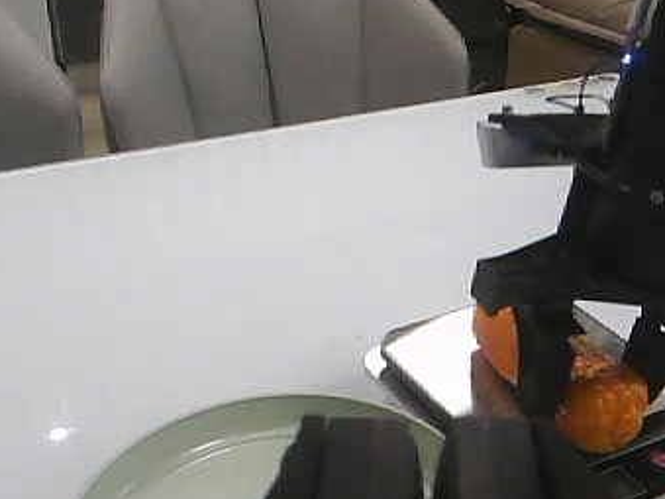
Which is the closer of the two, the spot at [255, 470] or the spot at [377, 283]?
It looks like the spot at [255, 470] is nearer.

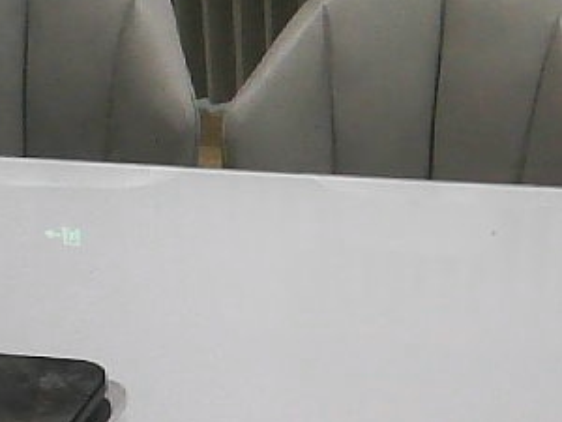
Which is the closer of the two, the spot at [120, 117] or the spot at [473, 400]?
It looks like the spot at [473, 400] is nearer.

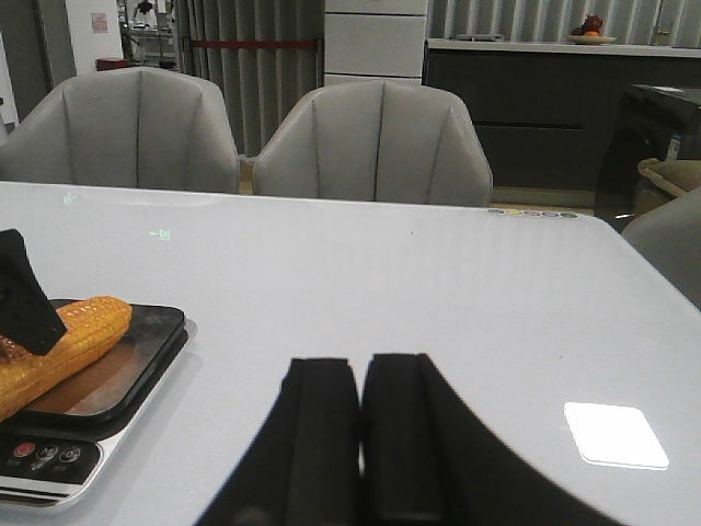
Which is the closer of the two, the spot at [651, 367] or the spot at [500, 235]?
It looks like the spot at [651, 367] is nearer.

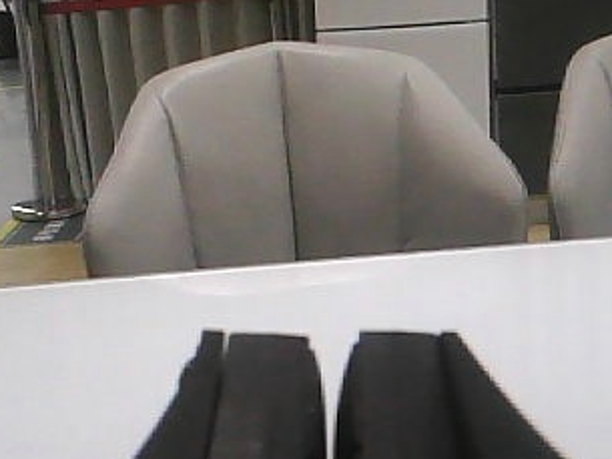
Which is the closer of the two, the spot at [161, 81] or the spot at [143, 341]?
It looks like the spot at [143, 341] is nearer.

